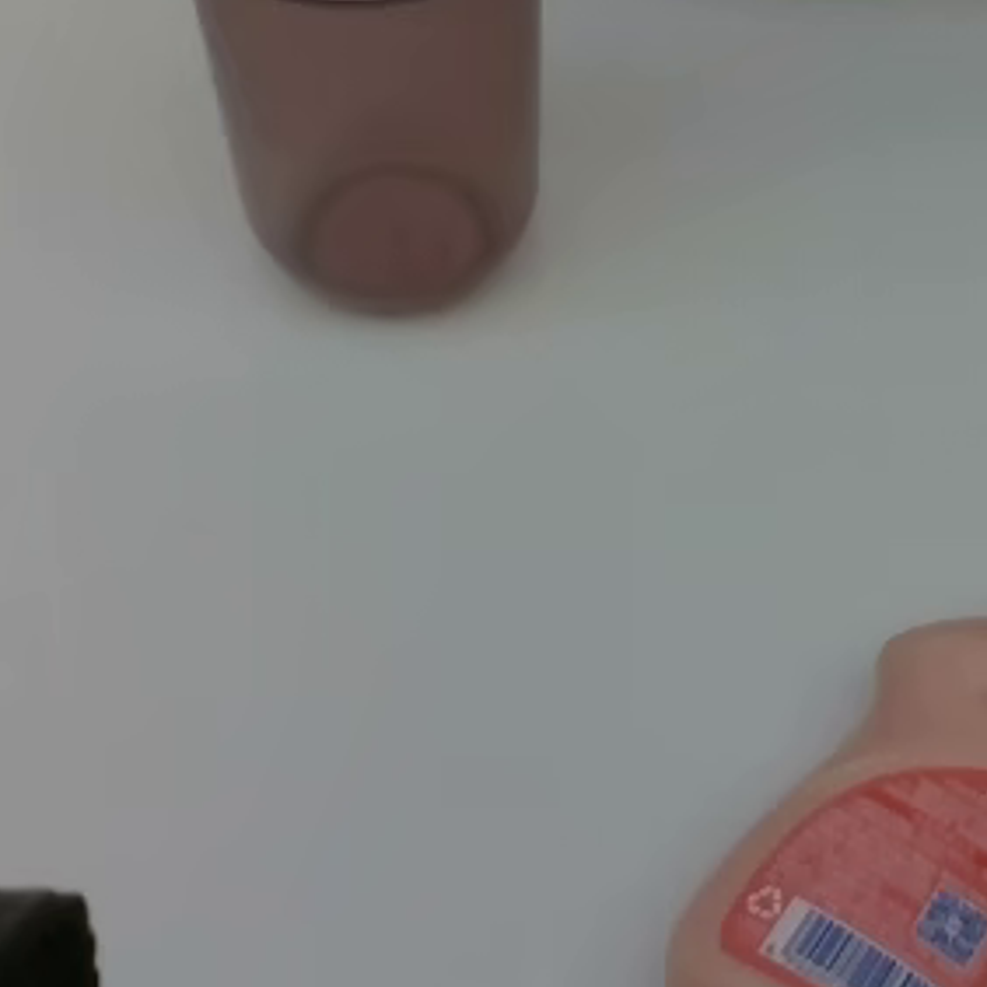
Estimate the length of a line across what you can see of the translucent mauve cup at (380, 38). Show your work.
Physical span: about 6.3 cm
Opposite edges: (208, 38), (537, 38)
Apparent span = 537 - 208 = 329 px
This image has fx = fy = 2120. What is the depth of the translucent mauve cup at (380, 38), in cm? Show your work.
Depth = focal length * physical span / apparent span = 2120 * 6.3 / 329 = 40.6 cm
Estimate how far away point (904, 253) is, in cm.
48.2
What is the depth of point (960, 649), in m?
0.391
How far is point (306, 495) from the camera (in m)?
0.437
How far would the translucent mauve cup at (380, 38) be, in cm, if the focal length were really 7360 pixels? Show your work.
Depth = focal length * physical span / apparent span = 7360 * 6.3 / 329 = 140.9 cm
